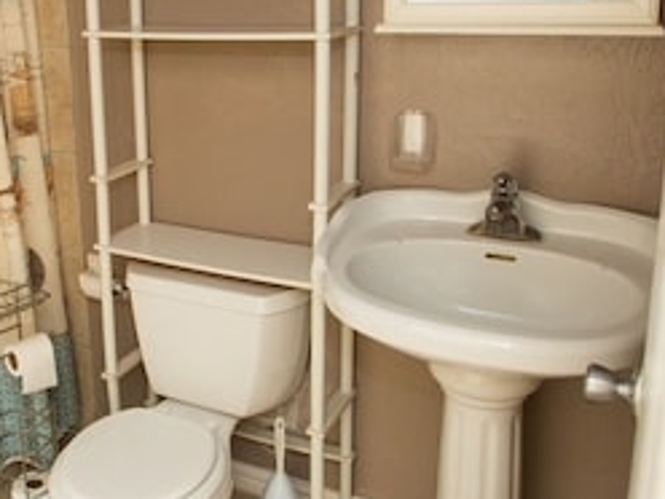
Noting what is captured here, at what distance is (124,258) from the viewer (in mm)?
2046

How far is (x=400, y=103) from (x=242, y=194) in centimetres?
46

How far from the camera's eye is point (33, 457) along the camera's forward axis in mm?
2104

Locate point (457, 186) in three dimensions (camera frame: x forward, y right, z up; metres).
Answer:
(1.84, 0.26, 0.15)

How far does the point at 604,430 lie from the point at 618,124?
68cm

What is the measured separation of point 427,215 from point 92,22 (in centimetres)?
89

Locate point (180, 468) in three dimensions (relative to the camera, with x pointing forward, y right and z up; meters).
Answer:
(1.71, -0.34, -0.47)

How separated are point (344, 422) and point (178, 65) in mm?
1006

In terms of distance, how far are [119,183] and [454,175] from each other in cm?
87

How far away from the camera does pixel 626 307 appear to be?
157 cm

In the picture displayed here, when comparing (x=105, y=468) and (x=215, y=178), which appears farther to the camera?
(x=215, y=178)

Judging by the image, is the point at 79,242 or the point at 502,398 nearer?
the point at 502,398

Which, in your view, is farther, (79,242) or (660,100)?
(79,242)

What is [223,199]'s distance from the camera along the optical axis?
2015mm

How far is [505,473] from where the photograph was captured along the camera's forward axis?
1.80 meters

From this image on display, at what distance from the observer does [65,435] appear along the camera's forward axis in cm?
223

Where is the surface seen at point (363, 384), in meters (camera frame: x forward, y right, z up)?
(2.09, 0.05, -0.34)

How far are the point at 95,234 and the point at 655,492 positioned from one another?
1874mm

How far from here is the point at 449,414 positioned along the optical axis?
1772 millimetres

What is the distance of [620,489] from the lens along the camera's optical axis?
1.97 metres

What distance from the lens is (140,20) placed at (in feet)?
6.20
